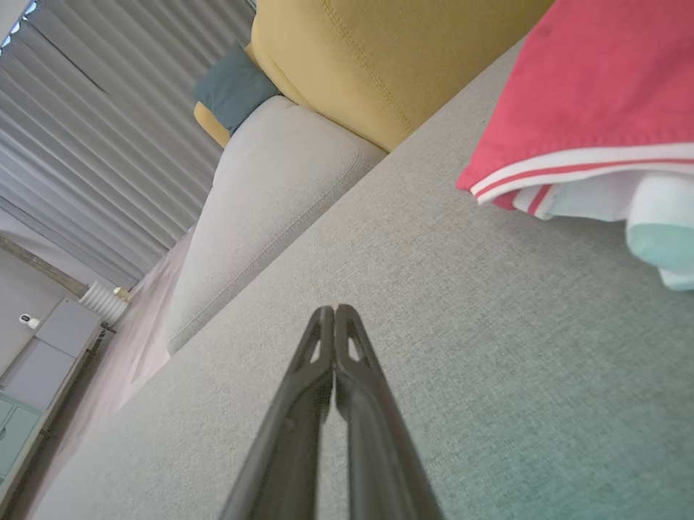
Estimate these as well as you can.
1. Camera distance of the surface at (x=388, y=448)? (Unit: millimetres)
About 60 millimetres
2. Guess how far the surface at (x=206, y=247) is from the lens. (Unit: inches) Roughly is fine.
About 30 inches
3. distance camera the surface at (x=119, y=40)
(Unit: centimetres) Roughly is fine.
About 296 centimetres
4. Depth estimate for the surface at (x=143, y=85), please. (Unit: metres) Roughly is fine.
About 3.13 metres
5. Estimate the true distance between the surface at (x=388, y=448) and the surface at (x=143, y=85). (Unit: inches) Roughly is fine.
About 153 inches
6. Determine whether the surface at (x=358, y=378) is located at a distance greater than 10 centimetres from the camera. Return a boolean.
False
